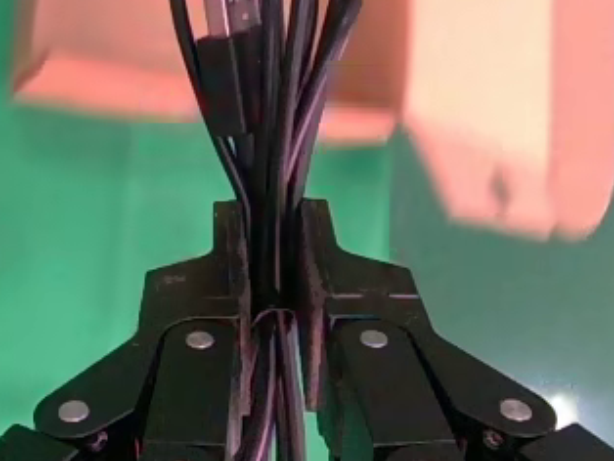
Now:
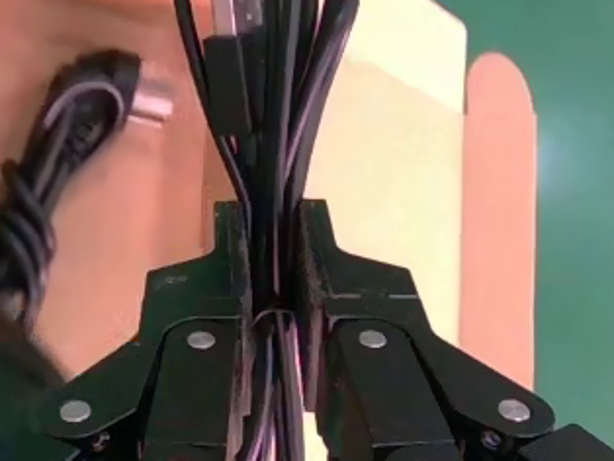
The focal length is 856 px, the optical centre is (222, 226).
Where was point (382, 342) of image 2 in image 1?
on the gripper
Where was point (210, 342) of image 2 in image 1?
on the gripper
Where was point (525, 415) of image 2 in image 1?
on the gripper
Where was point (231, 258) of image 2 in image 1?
on the gripper
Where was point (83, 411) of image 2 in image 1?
on the gripper
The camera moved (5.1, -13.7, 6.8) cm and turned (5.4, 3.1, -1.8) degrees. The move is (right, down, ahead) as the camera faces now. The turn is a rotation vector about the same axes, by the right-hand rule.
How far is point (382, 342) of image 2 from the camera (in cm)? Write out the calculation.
Same point in image 1: it moves with the camera, so can't triangulate
Depth: about 11.3 cm
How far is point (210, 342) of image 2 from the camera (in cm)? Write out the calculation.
Same point in image 1: it moves with the camera, so can't triangulate
Depth: about 11.5 cm
